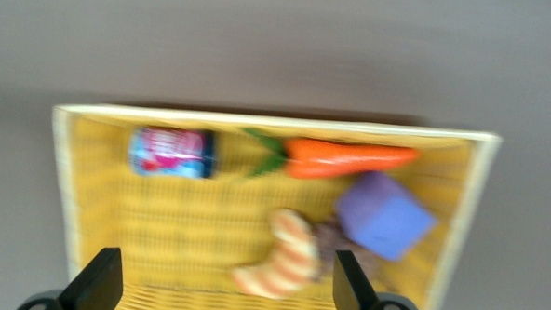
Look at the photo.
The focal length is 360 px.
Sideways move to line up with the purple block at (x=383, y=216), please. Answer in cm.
Estimate: 13.6 cm to the right.
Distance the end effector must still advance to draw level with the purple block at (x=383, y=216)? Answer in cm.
Roughly 17.6 cm ahead of the tips.
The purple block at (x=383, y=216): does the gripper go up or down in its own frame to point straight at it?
The gripper should go down.
